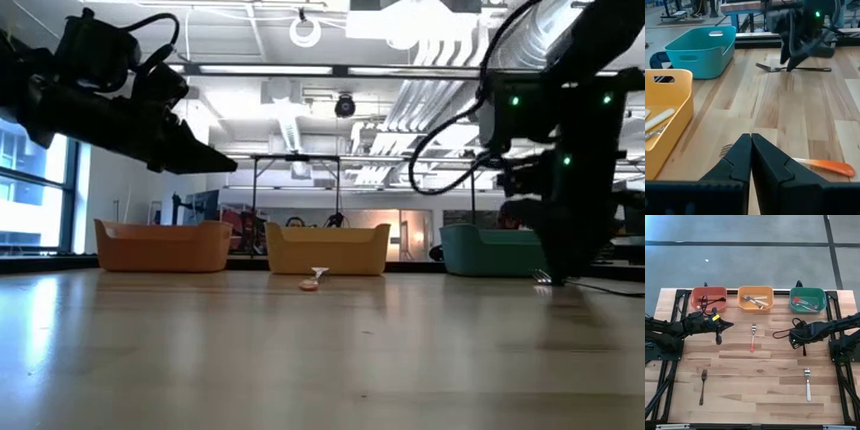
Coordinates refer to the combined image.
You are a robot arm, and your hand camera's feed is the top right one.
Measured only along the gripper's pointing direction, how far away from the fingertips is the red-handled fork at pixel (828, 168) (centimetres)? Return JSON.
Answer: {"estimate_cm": 10.3}
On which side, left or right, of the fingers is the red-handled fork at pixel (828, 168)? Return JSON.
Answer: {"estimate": "right"}
